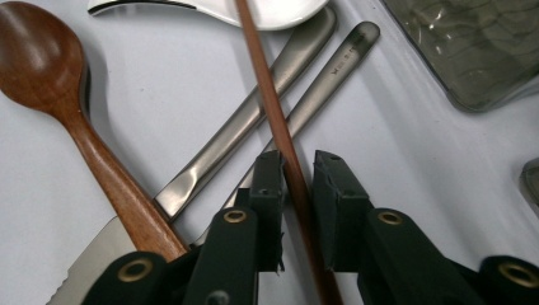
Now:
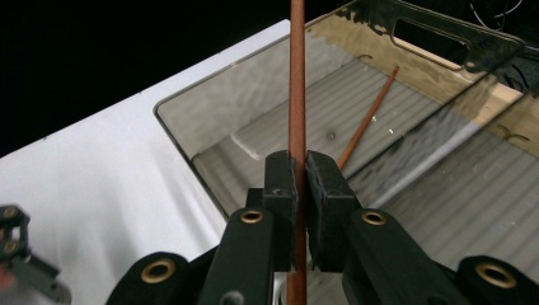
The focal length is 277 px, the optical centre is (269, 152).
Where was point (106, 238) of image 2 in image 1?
out of view
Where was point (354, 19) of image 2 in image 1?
out of view
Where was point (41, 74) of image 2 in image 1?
out of view
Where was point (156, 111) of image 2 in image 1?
out of view
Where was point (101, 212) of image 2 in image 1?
out of view
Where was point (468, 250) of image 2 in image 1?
out of view
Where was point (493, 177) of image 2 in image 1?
out of view
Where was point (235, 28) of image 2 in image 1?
out of view
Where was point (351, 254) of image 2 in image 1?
on the gripper
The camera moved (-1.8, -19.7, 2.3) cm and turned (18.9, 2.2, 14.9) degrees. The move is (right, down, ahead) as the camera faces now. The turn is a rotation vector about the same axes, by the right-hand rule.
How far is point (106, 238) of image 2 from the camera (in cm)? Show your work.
Match in image 1: out of view, so can't triangulate
Depth ≈ 24.7 cm
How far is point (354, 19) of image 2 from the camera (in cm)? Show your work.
Match in image 1: out of view, so can't triangulate
Depth ≈ 30.7 cm
